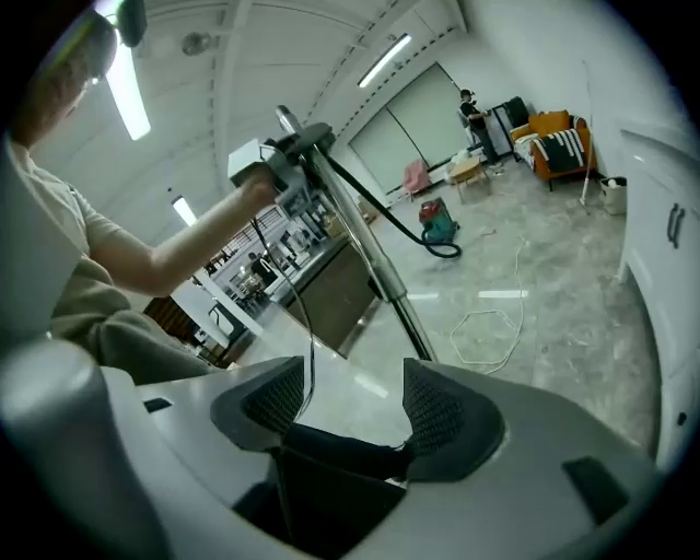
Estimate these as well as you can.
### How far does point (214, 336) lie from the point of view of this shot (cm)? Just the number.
332.0

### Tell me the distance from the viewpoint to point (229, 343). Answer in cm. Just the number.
357.3

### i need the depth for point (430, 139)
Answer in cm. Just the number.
297.6

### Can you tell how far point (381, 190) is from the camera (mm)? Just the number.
4863

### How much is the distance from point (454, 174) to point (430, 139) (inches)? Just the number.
86.5

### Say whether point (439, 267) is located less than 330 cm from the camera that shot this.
yep

